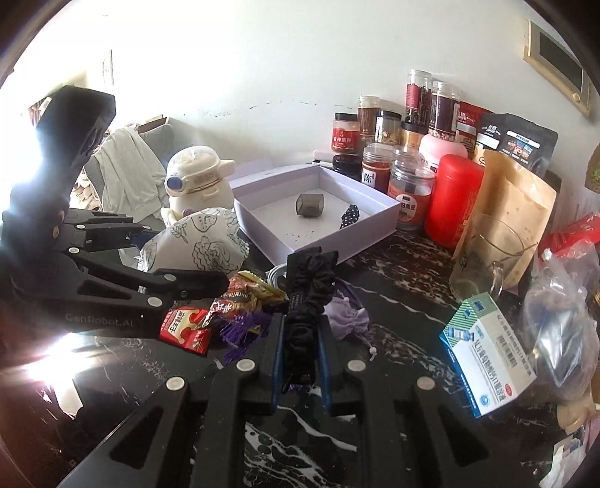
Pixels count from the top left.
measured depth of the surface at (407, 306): 27.5 cm.
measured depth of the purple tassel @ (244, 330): 20.6 cm.
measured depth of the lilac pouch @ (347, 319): 23.2 cm.
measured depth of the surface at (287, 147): 70.1 cm.
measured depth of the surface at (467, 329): 18.4 cm.
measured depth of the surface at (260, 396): 6.5 cm.
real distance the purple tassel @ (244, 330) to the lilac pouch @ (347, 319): 10.5 cm.
